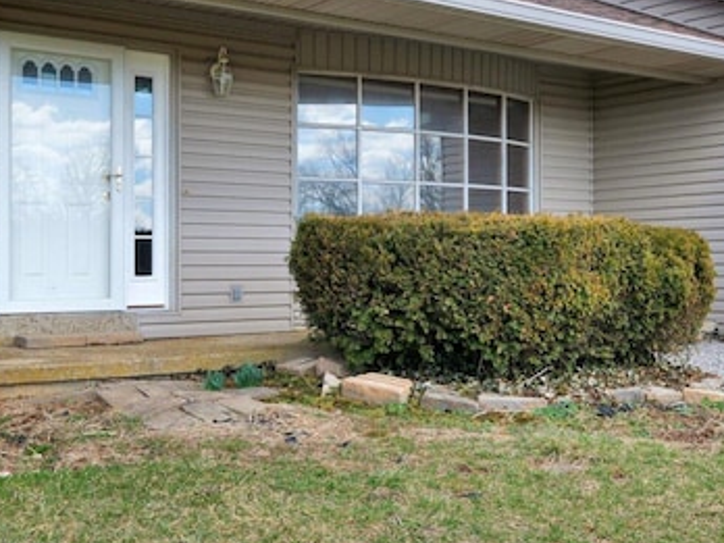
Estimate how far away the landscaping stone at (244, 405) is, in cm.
491.6
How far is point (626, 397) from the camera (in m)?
5.441
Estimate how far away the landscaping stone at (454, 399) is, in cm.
514.1
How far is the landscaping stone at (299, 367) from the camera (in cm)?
597.7
